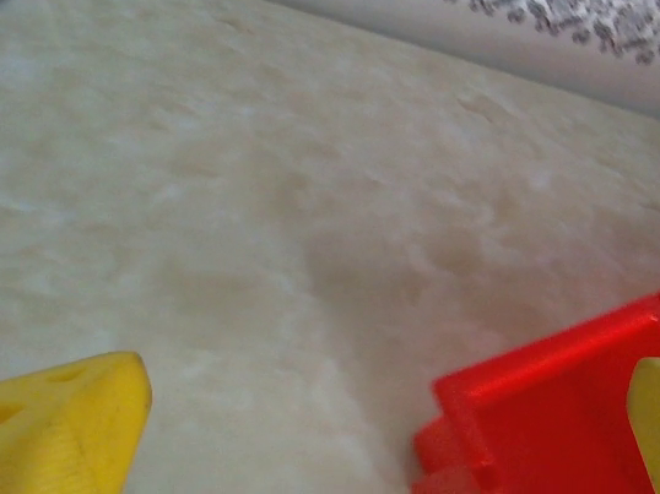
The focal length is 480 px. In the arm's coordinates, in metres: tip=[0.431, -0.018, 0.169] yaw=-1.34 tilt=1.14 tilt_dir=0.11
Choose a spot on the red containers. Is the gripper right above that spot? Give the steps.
Red containers: pixel (552, 396)
Going straight down, the gripper lands at: (297, 492)
Gap right in the picture ≈ 0.128 m
Gap up in the picture ≈ 0.048 m
Picture right, in the arm's axes = (cos(yaw), sin(yaw)) = (cos(-1.34), sin(-1.34)) = (0.229, -0.973)
Picture up, in the arm's axes = (-sin(yaw), cos(yaw)) = (0.973, 0.229)
Move = gap right * picture right + gap up * picture up = 0.128 * (0.229, -0.973) + 0.048 * (0.973, 0.229) = (0.076, -0.114) m
Target = tip + move = (0.431, -0.018) + (0.076, -0.114) = (0.507, -0.132) m
Distance to move = sqrt(0.076^2 + (-0.114)^2) = 0.137 m
Lined up (within 0.02 m)? 0.137 >= 0.02, so no
